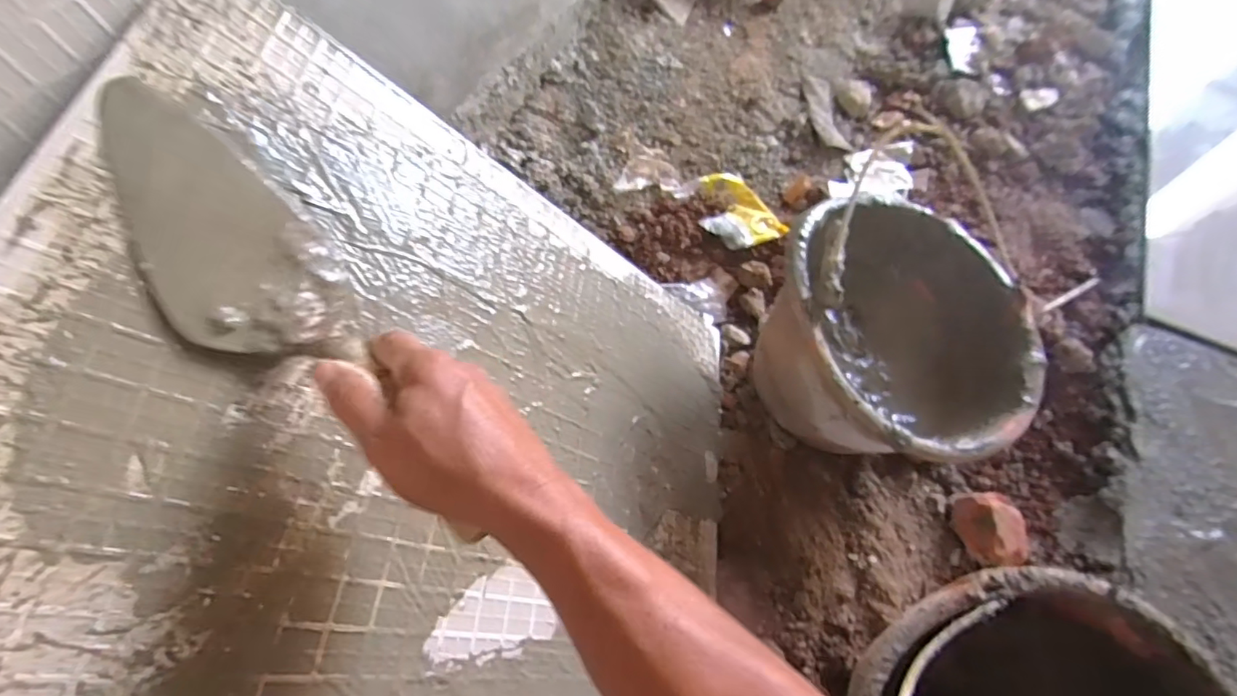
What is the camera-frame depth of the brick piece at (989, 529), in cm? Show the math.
Edge pixels: (950, 525), (1026, 525)
Actual size across the line of sight ≈ 8.8 cm
Size in pixels = 1026 − 950 = 76 px
Focal length ≈ 550 px
Depth = focal length × actual size ÷ size in pixels = 550 × 8.8 ÷ 76 = 63.7 cm
